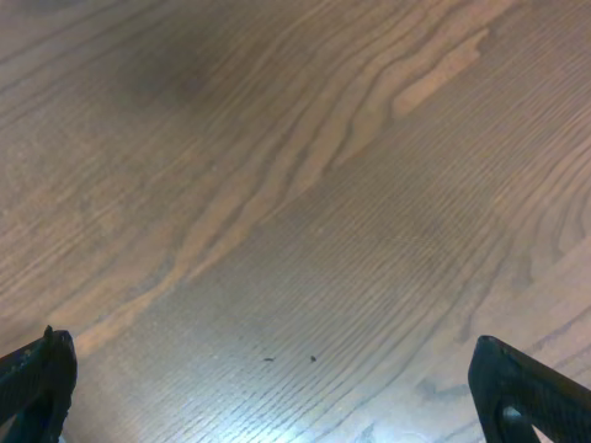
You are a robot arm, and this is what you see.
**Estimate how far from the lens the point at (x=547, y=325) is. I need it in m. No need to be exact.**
Looks like 0.35 m.

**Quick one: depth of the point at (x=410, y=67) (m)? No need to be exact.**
Depth: 0.35 m.

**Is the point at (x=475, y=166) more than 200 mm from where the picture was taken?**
Yes

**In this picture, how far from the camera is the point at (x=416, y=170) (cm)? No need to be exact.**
The camera is 35 cm from the point at (x=416, y=170).

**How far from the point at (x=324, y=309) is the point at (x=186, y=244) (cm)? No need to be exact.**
Just about 12 cm.

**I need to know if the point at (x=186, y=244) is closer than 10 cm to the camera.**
No

